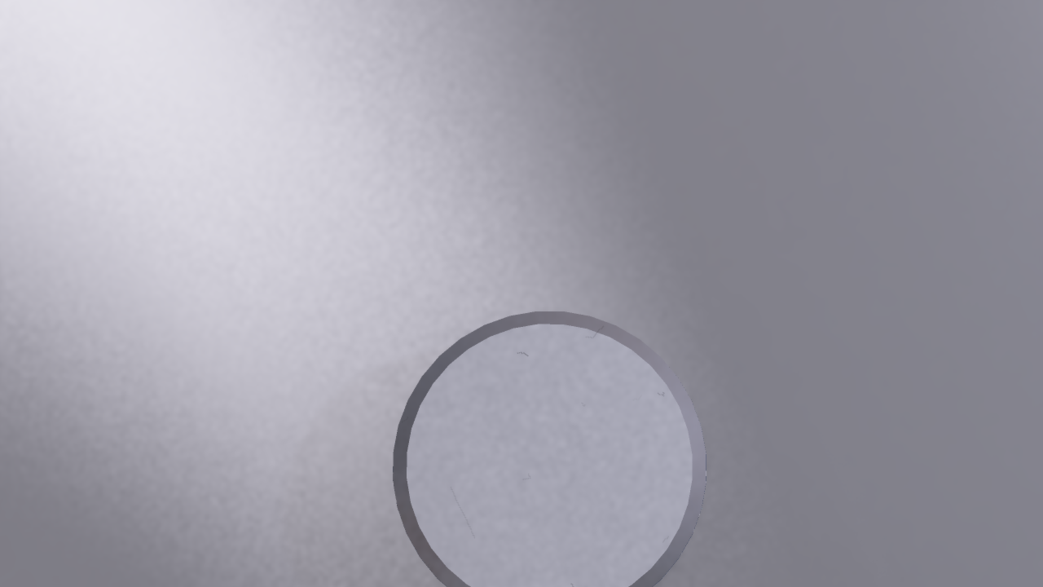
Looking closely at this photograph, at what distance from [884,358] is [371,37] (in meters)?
0.174

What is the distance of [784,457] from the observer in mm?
658

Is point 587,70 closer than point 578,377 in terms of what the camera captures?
No

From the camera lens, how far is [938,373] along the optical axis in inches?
25.98

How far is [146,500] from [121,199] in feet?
0.286

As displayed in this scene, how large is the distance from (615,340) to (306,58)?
12.9 centimetres

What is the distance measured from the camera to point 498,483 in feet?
2.045

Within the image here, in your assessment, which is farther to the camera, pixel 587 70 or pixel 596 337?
pixel 587 70

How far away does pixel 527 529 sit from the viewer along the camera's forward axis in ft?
2.039

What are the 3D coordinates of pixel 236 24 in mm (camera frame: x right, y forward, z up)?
(-83, 676, 78)

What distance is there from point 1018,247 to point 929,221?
27 millimetres

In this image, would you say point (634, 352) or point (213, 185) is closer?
point (634, 352)

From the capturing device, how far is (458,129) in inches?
26.43

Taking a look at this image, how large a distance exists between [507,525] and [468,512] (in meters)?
0.011

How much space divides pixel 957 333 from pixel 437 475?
0.156 metres

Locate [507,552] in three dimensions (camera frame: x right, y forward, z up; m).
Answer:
(-0.004, 0.621, -0.069)

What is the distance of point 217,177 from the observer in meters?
0.671

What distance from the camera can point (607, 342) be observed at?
627 mm

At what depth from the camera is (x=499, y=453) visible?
0.624m

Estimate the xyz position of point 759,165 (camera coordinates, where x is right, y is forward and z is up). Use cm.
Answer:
(6.9, 66.8, 3.7)

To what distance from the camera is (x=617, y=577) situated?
24.39 inches
